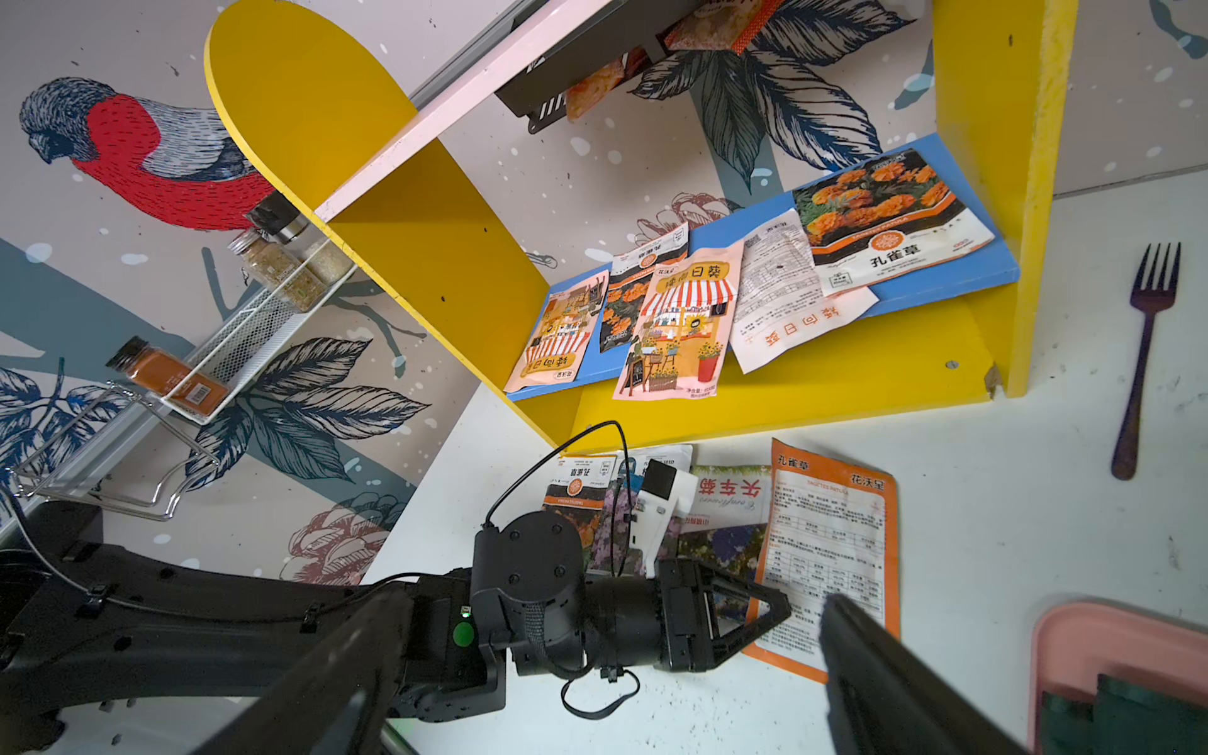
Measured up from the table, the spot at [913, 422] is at 0.0 cm.
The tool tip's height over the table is 33.0 cm.
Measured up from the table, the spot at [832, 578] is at 0.0 cm.
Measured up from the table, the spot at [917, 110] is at 10.4 cm.
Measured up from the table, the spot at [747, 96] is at 19.3 cm.
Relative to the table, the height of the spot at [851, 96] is 14.6 cm.
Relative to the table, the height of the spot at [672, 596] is 12.6 cm.
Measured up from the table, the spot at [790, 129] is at 13.5 cm.
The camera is 41.9 cm above the table.
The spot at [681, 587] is 12.1 cm above the table.
